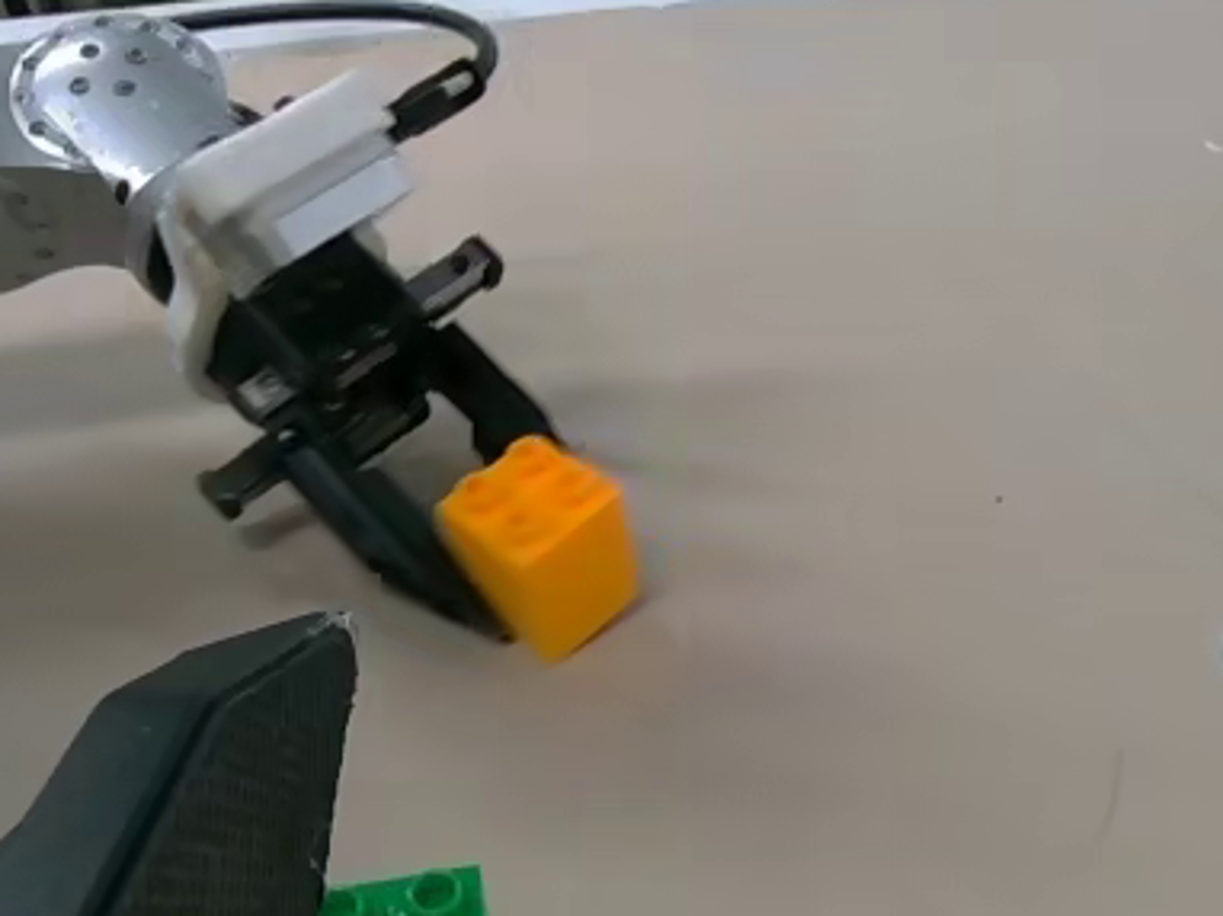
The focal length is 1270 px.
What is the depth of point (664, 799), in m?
0.267
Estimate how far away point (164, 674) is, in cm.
8.1
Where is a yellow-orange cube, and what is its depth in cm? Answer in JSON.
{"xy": [536, 523], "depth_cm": 28.9}
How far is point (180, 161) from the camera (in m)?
0.305
